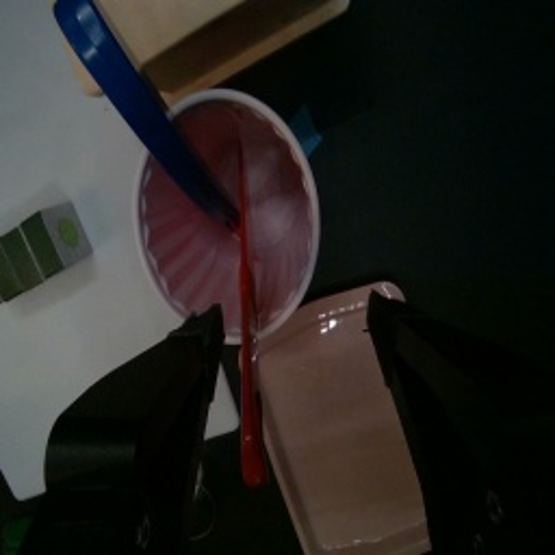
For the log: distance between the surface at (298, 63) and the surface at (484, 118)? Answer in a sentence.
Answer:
The distance of the surface at (298, 63) from the surface at (484, 118) is about 5.6 in.
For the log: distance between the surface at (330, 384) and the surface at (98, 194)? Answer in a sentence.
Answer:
The distance of the surface at (330, 384) from the surface at (98, 194) is about 9.6 in.
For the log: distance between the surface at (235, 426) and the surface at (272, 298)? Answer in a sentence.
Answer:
The distance of the surface at (235, 426) from the surface at (272, 298) is about 6.8 in.
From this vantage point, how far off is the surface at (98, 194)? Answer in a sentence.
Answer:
The distance between the lens and the surface at (98, 194) is 11.4 in.
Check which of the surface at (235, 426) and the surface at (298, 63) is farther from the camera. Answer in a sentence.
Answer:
Between the surface at (235, 426) and the surface at (298, 63), the more distant from the lens is the surface at (235, 426).
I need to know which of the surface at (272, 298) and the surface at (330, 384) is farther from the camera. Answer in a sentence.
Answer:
From the camera's viewpoint, the farther of the surface at (272, 298) and the surface at (330, 384) is the surface at (330, 384).
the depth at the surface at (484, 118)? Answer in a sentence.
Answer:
The depth of the surface at (484, 118) is 9.8 in.
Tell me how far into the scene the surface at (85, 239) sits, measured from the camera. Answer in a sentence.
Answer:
Along the camera's viewing axis, the surface at (85, 239) is 11.8 in out.
